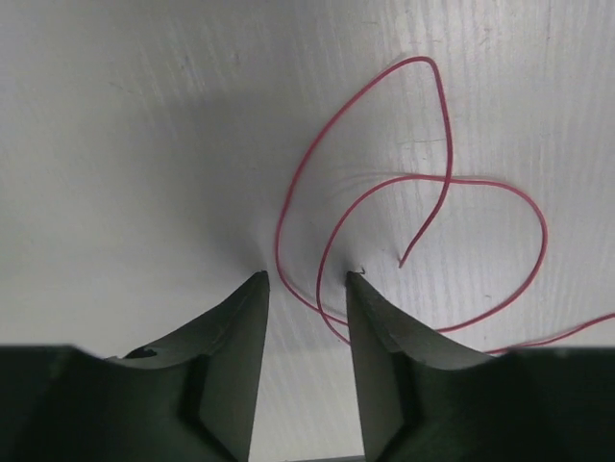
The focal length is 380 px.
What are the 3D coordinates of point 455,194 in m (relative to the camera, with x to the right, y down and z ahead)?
(0.054, -0.015, 0.126)

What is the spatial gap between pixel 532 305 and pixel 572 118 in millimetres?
72

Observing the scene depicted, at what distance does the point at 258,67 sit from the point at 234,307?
71 mm

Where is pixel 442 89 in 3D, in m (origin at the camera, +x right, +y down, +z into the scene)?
(0.043, -0.044, 0.110)

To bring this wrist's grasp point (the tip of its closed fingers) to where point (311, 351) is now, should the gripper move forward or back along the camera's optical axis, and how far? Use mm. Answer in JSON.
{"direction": "forward", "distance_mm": 20}

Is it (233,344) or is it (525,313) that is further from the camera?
(525,313)

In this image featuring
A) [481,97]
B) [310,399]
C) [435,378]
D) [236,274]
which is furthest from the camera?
[310,399]

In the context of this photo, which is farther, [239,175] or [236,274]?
[236,274]

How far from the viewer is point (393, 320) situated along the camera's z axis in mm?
94

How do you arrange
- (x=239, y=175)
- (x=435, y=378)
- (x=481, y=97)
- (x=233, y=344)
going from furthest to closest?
1. (x=239, y=175)
2. (x=481, y=97)
3. (x=233, y=344)
4. (x=435, y=378)

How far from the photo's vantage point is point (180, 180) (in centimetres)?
13.3

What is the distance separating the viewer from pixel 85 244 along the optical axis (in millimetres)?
151

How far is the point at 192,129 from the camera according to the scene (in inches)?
4.88

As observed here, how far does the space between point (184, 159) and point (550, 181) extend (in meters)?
0.122

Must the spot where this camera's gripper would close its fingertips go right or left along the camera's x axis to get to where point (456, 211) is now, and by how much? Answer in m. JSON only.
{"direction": "right", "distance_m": 0.057}

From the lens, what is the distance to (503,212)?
127 millimetres

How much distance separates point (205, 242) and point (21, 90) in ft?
0.249

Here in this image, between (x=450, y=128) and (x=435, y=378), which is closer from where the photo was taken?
(x=435, y=378)

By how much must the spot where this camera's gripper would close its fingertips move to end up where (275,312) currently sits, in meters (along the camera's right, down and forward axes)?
(-0.008, 0.014, 0.010)

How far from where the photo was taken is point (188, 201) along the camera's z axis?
0.449 feet

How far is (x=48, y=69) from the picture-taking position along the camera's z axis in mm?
119

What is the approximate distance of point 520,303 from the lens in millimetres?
145

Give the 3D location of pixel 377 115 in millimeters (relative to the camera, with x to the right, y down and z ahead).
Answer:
(25, -38, 116)

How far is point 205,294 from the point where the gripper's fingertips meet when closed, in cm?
3.8

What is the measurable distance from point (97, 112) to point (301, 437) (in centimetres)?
18.3

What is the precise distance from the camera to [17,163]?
136 millimetres

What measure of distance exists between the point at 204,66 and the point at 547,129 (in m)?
0.106
